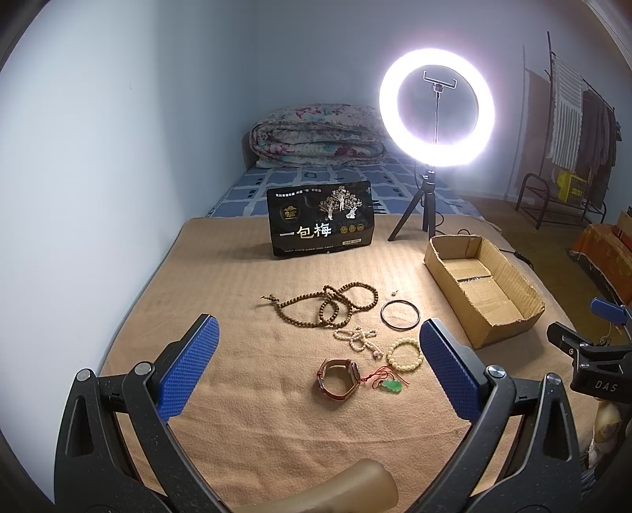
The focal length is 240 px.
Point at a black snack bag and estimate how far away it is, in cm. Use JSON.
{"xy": [323, 218], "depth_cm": 53.6}
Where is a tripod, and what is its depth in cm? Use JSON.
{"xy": [426, 195], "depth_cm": 52.2}
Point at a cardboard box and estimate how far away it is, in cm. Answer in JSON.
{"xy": [492, 300], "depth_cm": 40.2}
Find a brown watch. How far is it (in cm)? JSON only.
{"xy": [350, 364], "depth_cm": 30.9}
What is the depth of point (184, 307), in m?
0.41
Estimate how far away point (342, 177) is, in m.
1.07
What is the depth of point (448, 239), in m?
0.50
